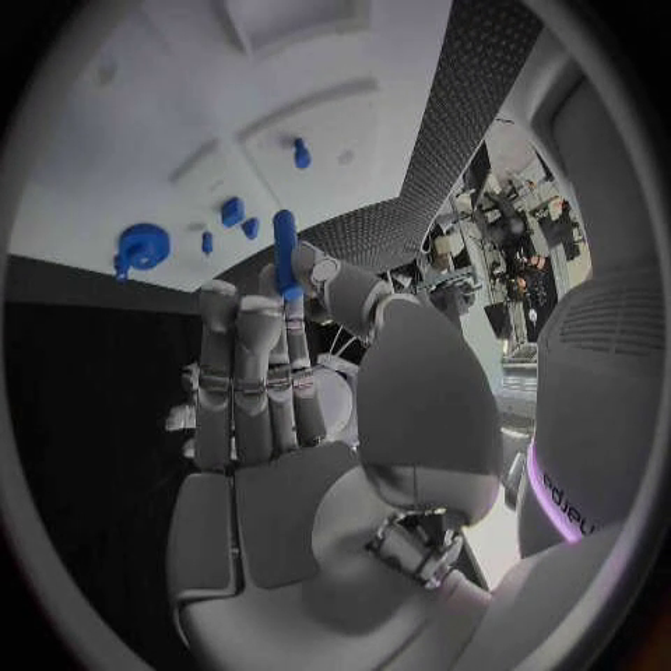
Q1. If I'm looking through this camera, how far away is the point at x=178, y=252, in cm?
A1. About 18.5 centimetres from the camera.

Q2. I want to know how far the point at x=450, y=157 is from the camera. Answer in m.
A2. Somewhere near 0.175 metres.

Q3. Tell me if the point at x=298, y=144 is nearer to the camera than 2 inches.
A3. nope

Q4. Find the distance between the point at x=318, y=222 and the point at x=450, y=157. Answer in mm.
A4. Just about 204 millimetres.

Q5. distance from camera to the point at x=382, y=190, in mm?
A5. The point at x=382, y=190 sits about 224 millimetres away.

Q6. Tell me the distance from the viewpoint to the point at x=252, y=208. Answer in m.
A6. Maybe 0.177 metres.

